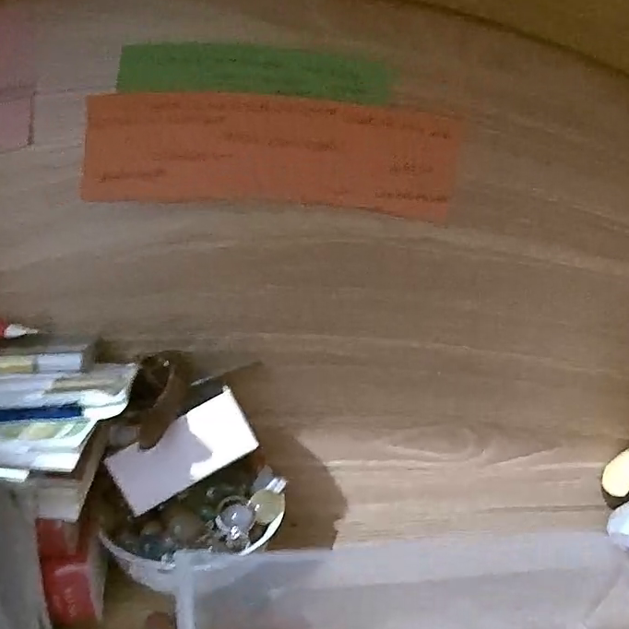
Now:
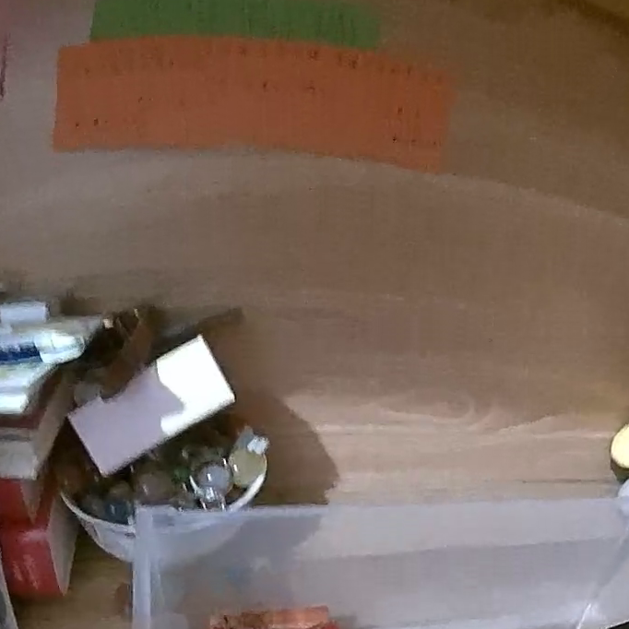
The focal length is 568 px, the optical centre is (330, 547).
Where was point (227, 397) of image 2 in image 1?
[251, 444]
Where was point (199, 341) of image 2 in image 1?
[226, 393]
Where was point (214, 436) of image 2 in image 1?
[236, 475]
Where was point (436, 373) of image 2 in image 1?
[440, 412]
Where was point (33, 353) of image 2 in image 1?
[76, 411]
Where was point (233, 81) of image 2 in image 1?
[254, 137]
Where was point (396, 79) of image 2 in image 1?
[408, 135]
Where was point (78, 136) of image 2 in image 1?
[106, 186]
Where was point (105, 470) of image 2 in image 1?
[138, 511]
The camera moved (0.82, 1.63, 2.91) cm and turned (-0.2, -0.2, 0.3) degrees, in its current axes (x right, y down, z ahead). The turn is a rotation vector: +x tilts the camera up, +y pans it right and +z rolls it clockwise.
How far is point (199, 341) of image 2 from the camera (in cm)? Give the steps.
In image 1: (226, 393)
Lens distortion: too large to triangulate
Depth ≈ 23.6 cm
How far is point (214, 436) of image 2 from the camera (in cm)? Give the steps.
In image 1: (236, 475)
Lens distortion: small
Without the rotation = (236, 475) rotated by (0.2, 0.2, -0.3) degrees = (238, 474)
Shift in y = 474 − 436 = 38 px
Pixels from centre = 474 − 547 = -73 px
Depth = (focal length × move down − pixels from centre × move ahead) / shift = (568 × 1.63 − (-73) × 2.91) / 38 = (925.84 − (-212.43)) / 38 = 1138.27 / 38 = 30.0 cm
